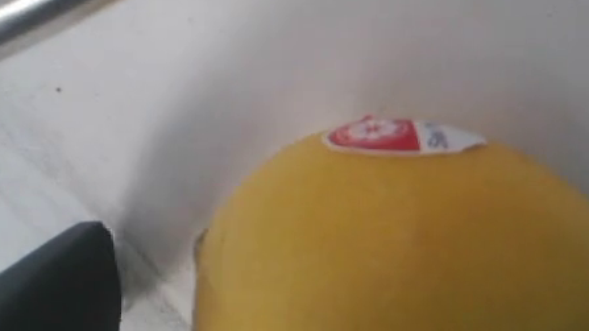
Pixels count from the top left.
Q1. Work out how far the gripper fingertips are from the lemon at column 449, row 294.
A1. Looks like 1.8in.

